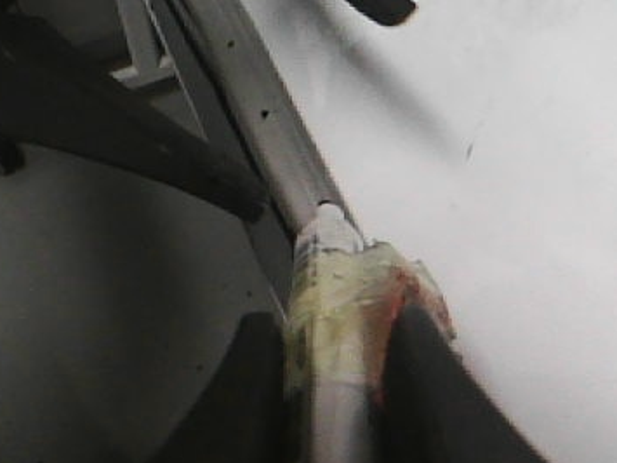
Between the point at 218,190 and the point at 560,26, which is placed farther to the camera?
the point at 560,26

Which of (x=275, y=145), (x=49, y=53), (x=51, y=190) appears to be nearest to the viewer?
(x=49, y=53)

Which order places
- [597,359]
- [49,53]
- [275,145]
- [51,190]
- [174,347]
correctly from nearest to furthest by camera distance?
[49,53], [597,359], [275,145], [174,347], [51,190]

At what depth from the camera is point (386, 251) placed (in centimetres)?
24.1

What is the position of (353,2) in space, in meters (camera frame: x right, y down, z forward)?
(0.009, -0.046, 0.169)

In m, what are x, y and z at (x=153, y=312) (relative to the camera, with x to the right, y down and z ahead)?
(-0.198, 0.102, 1.122)

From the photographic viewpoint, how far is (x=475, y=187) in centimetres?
23.9

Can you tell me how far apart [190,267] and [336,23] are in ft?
2.858

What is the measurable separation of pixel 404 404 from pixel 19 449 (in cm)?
105.5

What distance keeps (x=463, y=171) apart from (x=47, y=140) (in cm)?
12.2

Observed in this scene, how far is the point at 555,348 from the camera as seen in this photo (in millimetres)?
221

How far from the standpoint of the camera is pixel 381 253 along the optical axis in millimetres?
238

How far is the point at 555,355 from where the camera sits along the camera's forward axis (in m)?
0.221

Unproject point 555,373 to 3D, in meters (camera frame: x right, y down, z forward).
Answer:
(0.063, 0.036, 0.221)

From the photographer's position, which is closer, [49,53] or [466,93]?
[49,53]

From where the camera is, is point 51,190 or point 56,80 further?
point 51,190

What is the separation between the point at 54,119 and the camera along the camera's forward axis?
161mm

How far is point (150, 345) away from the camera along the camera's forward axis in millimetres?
1113

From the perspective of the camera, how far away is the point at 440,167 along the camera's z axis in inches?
9.74

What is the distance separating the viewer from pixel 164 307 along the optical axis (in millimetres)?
1125

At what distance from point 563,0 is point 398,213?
3.03 inches

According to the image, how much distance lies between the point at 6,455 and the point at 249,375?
1.051 metres

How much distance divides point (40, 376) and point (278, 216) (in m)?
0.892
